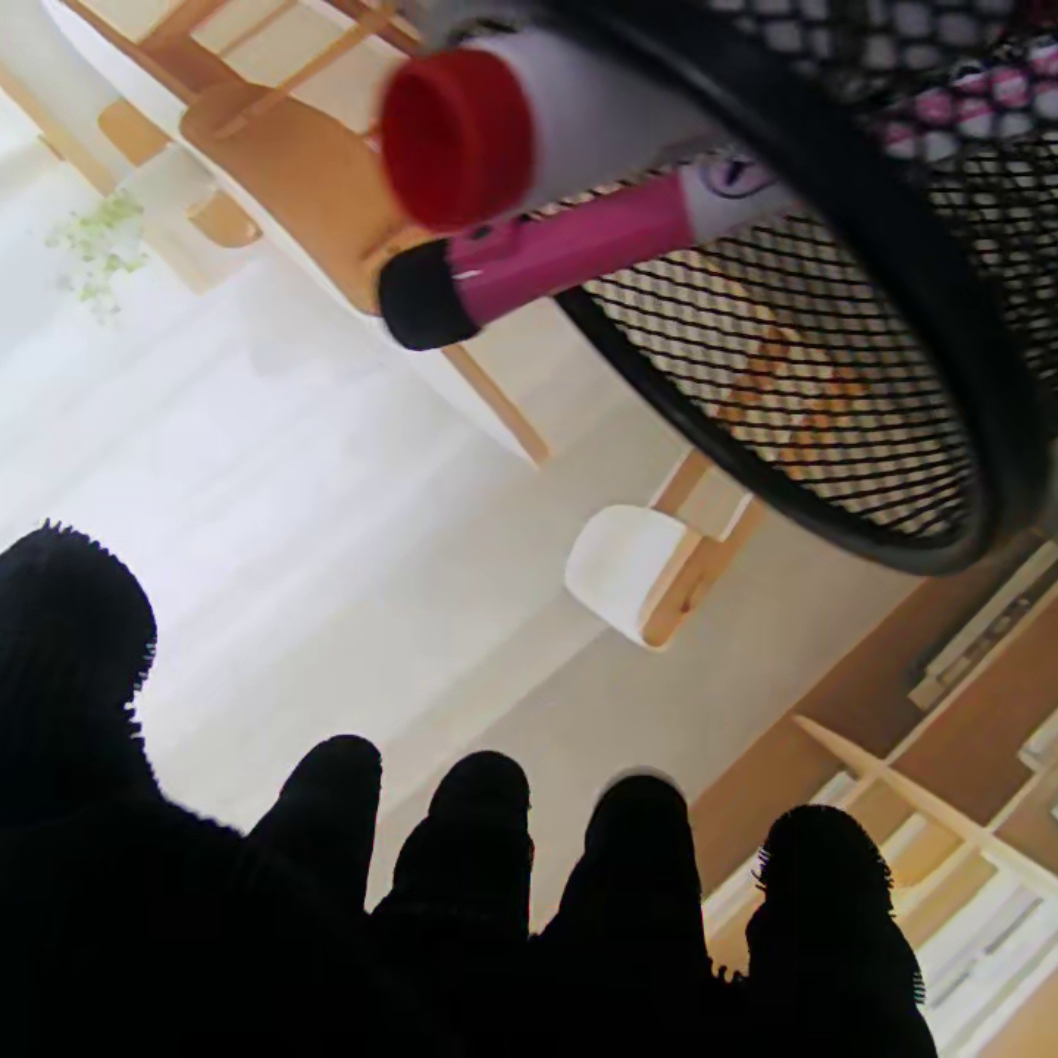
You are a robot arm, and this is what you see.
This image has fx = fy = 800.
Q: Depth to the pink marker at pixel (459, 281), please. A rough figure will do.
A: ~0.12 m.
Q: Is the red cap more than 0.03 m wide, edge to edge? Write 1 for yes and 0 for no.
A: 0
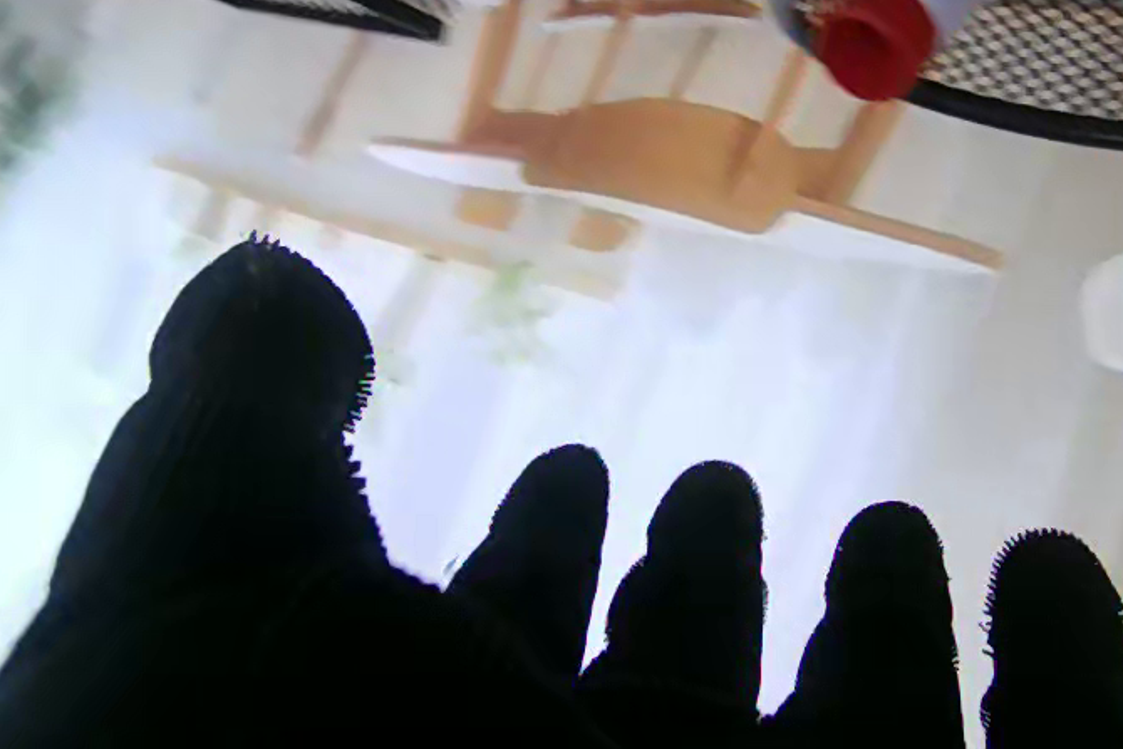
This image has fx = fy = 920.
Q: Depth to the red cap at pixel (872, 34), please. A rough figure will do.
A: ~0.12 m.
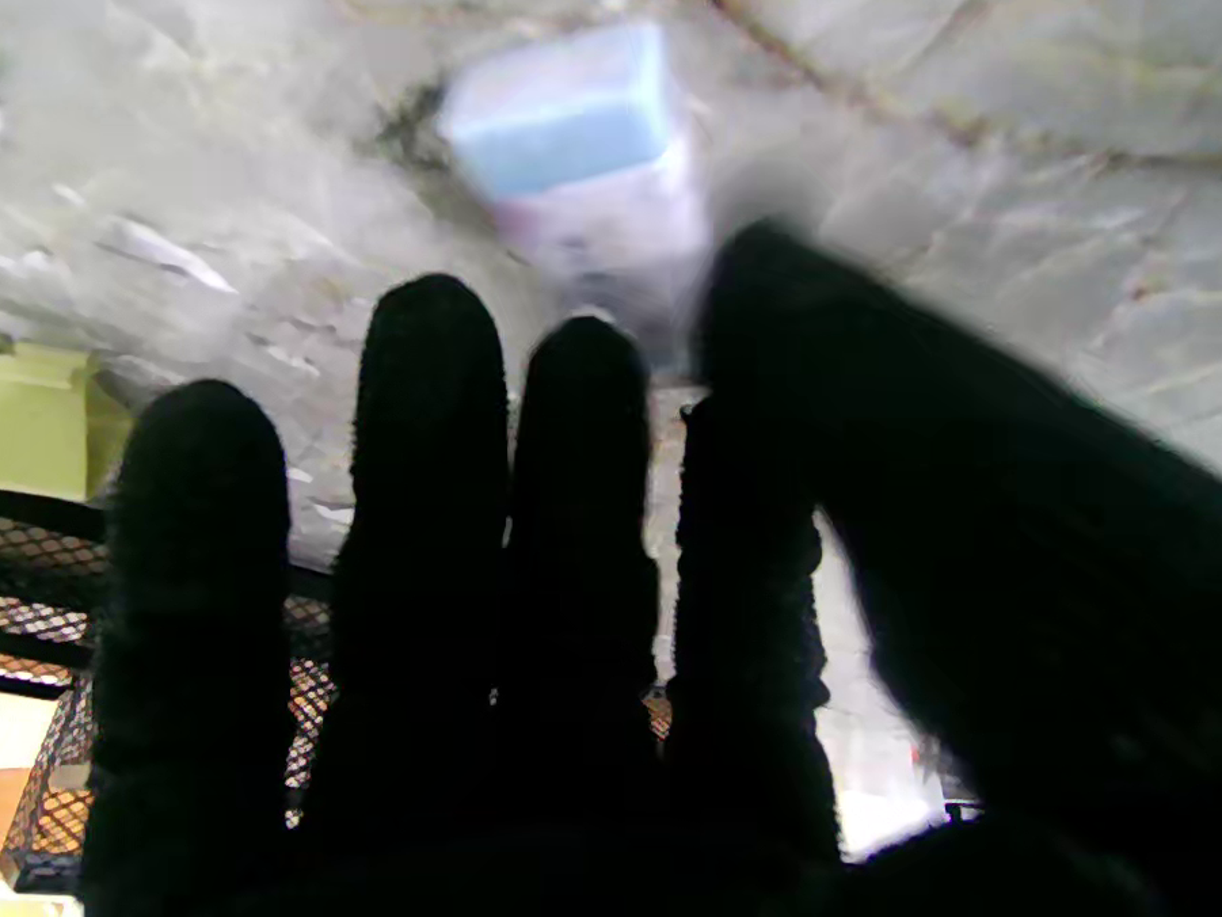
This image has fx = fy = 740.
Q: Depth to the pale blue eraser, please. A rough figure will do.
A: ~0.07 m.
